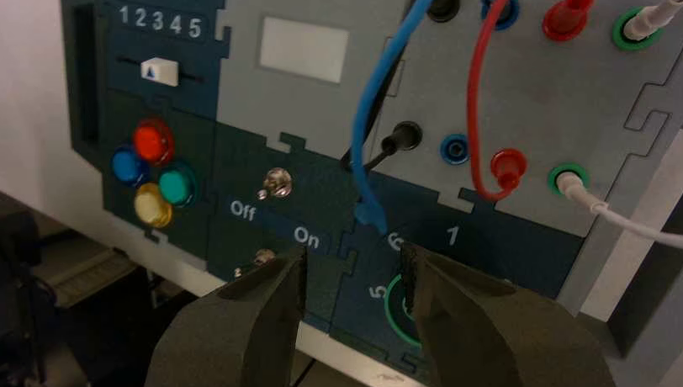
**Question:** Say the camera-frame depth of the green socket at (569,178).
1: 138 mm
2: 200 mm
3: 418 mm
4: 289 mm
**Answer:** 1

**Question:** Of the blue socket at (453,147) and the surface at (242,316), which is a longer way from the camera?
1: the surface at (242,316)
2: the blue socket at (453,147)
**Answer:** 2

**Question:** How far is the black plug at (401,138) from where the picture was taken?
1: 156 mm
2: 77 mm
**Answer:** 1

